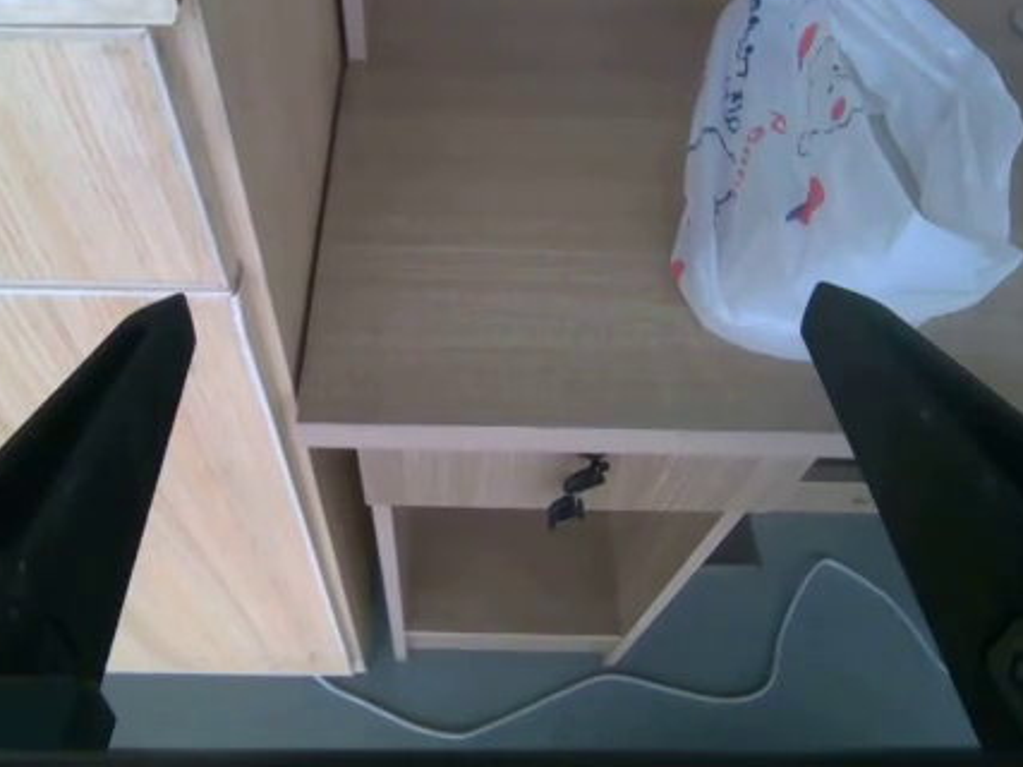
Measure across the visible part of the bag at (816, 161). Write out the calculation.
Physical span ≈ 22.3 cm
Edges: (709, 56), (964, 306)
Apparent span = √((964 − 709)² + (306 − 56)²) = 357 px
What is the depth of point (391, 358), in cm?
47.2
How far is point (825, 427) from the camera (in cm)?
45.2
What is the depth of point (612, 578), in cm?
98.7
